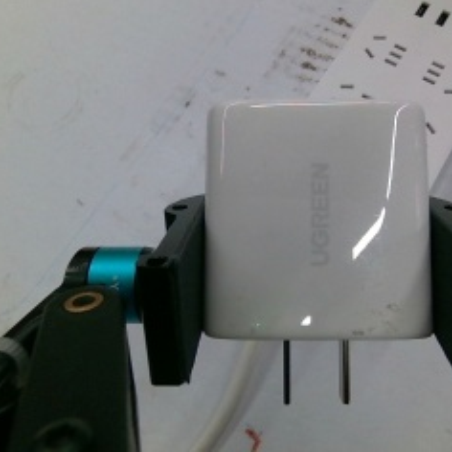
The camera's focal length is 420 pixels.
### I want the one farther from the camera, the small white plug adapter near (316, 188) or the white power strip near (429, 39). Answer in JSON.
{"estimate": "white power strip"}

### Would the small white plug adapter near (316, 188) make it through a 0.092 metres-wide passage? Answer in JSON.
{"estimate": true}

